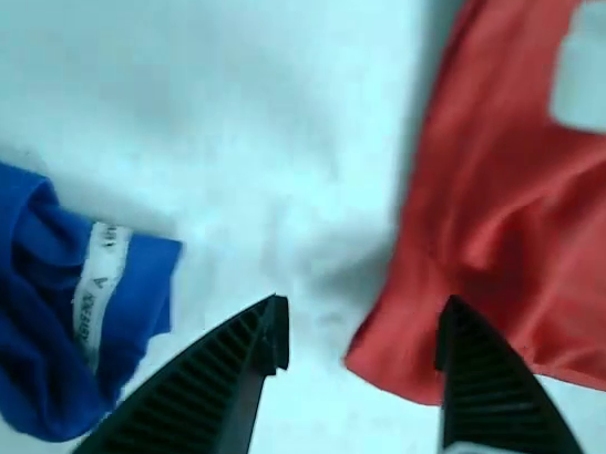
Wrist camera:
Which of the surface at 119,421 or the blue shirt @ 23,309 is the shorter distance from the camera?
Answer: surface at 119,421
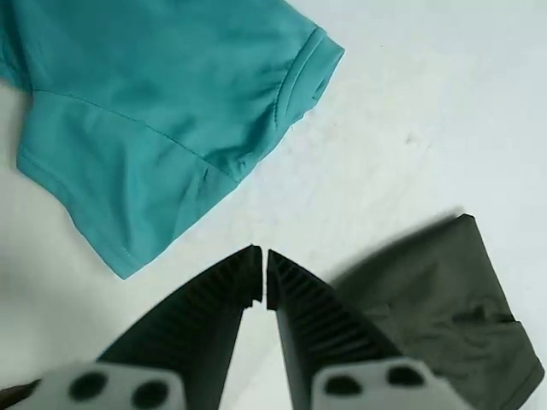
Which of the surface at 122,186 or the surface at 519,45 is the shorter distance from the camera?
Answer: surface at 122,186
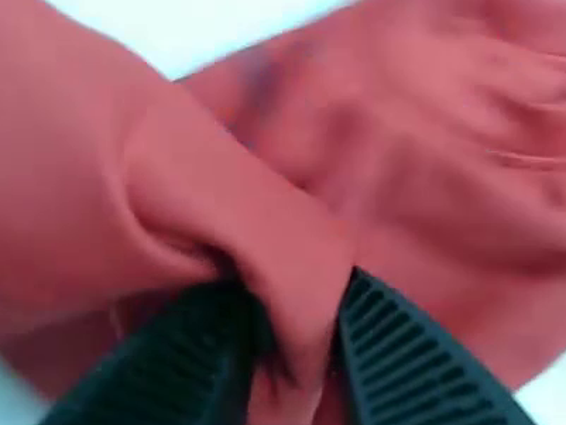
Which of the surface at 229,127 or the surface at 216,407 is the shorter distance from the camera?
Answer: surface at 216,407
